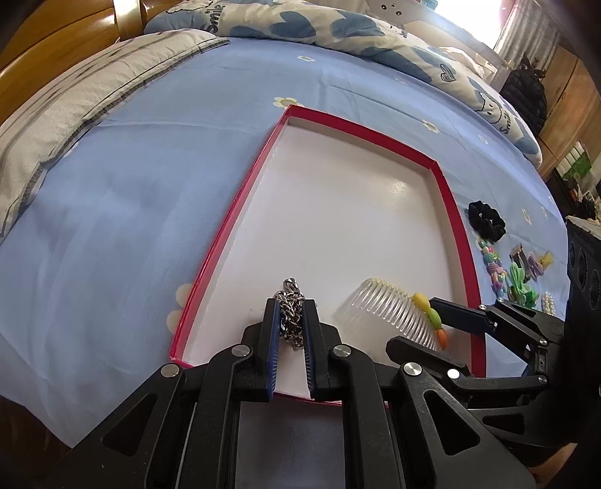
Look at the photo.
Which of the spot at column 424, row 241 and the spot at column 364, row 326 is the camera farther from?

It would be the spot at column 424, row 241.

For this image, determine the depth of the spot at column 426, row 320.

About 13.9 cm from the camera.

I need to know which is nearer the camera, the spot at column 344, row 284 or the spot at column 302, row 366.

The spot at column 302, row 366 is the nearer one.

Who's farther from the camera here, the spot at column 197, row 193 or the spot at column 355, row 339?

The farther one is the spot at column 197, row 193.

